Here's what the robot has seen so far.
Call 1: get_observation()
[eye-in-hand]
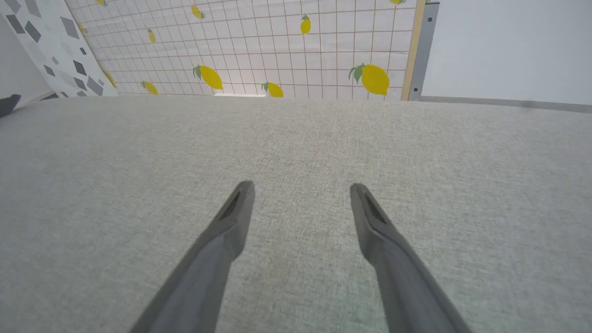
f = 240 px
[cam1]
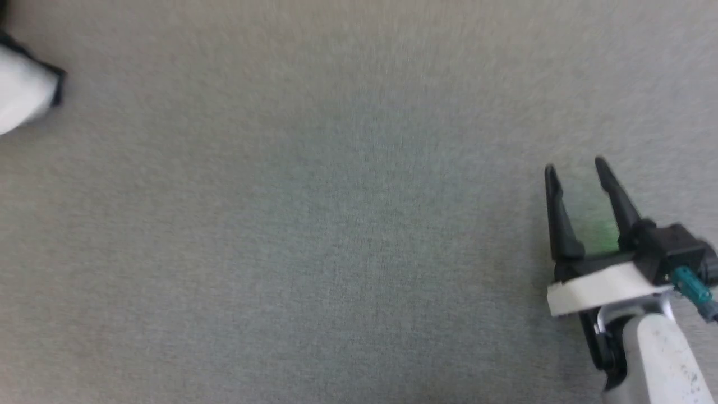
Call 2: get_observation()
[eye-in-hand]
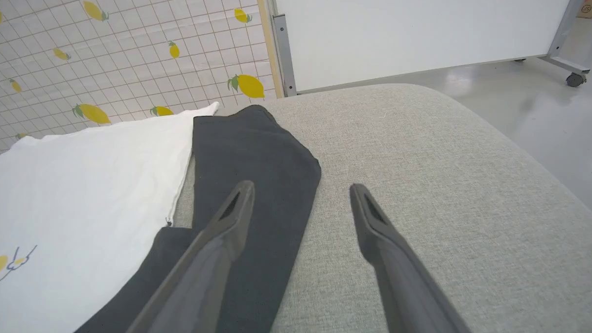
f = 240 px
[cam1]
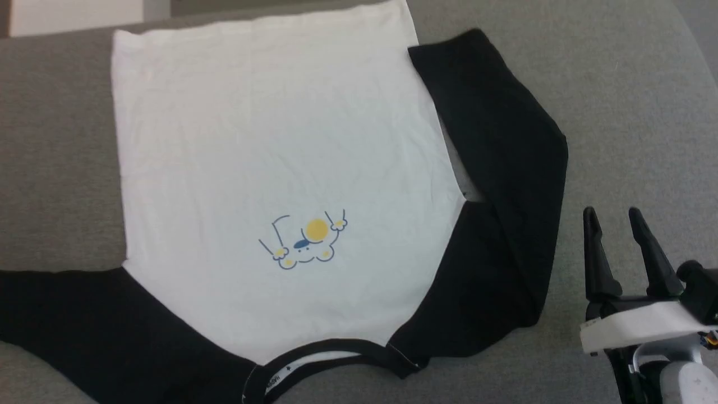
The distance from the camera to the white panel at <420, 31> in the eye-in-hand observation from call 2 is 870mm.
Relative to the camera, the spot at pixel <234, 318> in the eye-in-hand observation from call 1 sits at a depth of 104mm.
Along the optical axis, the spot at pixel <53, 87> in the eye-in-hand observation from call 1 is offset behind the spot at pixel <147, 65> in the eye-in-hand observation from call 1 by 274mm.
